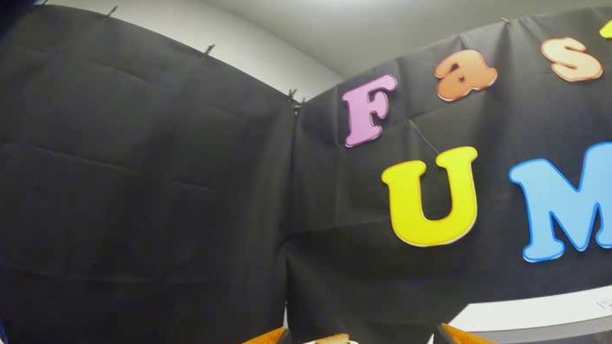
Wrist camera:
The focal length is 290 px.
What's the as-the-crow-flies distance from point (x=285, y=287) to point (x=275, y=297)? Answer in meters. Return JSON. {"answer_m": 0.063}
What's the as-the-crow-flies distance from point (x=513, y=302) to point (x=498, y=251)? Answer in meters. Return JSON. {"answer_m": 0.174}
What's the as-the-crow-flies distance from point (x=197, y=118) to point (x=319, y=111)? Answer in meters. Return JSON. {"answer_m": 0.551}
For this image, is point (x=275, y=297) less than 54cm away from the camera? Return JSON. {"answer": false}
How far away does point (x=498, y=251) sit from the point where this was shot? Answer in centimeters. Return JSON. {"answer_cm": 56.2}
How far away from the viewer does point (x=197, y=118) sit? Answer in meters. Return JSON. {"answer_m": 1.023}
